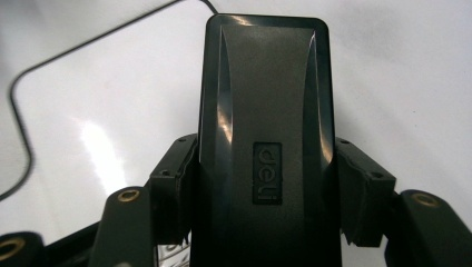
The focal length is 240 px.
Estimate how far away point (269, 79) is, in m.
0.077
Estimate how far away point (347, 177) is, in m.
0.070
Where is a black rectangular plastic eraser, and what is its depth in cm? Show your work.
Location: (266, 220)
Endpoints: (199, 140), (333, 140)
Apparent size = 333 - 199 = 134 px
Actual size ~ 4.2 cm
Depth = focal length * actual size / apparent size = 240 * 4.2 / 134 = 7.5 cm
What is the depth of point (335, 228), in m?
0.071
